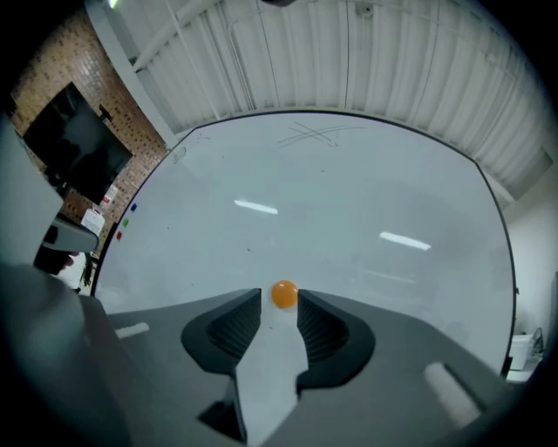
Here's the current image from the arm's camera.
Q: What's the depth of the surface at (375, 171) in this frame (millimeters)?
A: 181
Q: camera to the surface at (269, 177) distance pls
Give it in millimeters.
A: 216
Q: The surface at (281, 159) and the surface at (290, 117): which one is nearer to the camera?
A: surface at (281, 159)
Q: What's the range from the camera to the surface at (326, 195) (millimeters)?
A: 178
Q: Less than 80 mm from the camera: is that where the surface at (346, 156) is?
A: No.
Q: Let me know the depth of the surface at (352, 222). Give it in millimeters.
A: 152
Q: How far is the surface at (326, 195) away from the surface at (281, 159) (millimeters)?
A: 117
